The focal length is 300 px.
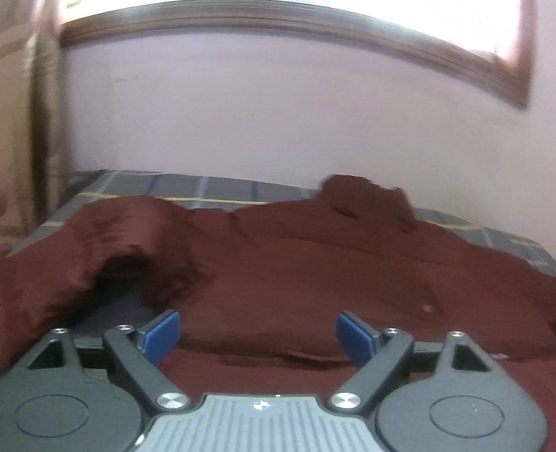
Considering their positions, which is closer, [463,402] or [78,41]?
[463,402]

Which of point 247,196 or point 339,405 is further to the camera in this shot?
point 247,196

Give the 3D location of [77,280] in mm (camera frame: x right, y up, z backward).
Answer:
(-182, -48, -221)

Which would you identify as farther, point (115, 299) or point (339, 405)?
point (115, 299)

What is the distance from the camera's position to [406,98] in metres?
0.510

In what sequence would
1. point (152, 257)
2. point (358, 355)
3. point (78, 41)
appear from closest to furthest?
point (358, 355)
point (152, 257)
point (78, 41)

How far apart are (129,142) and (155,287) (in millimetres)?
428

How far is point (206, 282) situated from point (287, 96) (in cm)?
39.4

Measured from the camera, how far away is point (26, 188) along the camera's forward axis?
426 mm

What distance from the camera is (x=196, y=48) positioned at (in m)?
0.476

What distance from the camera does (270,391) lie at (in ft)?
0.611

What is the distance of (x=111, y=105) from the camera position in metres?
0.516

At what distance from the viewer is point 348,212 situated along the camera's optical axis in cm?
43.9

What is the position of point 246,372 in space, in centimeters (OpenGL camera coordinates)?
(-2.2, -10.9, -20.1)

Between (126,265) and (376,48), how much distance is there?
55.0 cm

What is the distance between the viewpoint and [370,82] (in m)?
0.503

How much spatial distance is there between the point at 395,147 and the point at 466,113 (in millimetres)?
193

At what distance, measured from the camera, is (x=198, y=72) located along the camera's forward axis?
1.639ft

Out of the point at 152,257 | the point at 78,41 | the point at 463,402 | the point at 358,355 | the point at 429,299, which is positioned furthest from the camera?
the point at 78,41

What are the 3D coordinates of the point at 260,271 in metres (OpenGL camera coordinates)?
(-0.018, -0.047, -0.305)

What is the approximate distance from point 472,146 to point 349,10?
1.257 feet

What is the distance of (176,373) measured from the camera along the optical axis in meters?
0.191

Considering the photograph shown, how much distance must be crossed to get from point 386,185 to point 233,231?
37.2 cm
